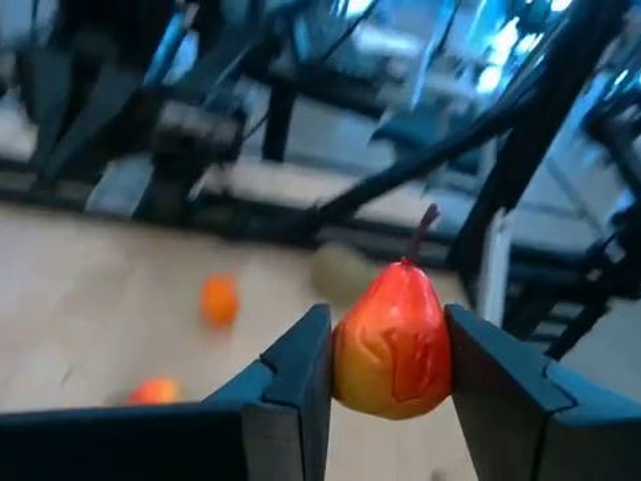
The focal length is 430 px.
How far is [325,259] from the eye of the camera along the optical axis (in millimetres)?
464

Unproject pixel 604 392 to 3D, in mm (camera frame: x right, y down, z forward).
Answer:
(42, 22, 60)

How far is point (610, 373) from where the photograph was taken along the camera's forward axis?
161.1cm

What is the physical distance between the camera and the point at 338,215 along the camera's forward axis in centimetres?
49.7

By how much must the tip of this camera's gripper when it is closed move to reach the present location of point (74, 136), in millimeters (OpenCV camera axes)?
(-154, -78, 140)

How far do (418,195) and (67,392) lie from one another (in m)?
0.516

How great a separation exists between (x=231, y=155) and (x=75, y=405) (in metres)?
0.222

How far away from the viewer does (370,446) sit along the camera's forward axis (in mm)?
351

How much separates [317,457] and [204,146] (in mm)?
272

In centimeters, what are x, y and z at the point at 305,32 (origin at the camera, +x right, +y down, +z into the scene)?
(-3.0, -42.2, 88.3)

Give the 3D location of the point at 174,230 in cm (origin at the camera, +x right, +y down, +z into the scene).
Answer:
(-16.6, -1.1, 50.6)

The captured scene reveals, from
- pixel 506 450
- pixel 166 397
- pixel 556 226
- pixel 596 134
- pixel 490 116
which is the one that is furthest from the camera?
pixel 556 226

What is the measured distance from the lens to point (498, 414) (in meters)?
0.072

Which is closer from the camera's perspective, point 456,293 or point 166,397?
point 166,397

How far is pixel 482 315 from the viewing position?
483 millimetres

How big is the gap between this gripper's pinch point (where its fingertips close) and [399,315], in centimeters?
1.9

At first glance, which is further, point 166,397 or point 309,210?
point 309,210

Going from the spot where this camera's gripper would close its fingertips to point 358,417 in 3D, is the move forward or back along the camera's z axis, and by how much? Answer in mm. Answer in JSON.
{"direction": "forward", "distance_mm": 262}

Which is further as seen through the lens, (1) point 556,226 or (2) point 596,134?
(1) point 556,226

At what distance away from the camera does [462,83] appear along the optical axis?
4.562 feet

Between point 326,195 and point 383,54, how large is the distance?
53.2 cm

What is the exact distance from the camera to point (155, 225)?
1.654 feet

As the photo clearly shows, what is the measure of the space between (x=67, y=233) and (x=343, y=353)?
1.522 ft

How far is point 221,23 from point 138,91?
161 mm

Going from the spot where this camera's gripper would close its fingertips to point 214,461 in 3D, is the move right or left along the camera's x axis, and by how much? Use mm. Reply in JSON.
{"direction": "left", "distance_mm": 27}

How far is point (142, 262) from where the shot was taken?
1.504 feet

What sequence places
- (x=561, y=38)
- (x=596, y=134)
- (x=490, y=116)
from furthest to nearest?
(x=596, y=134), (x=490, y=116), (x=561, y=38)
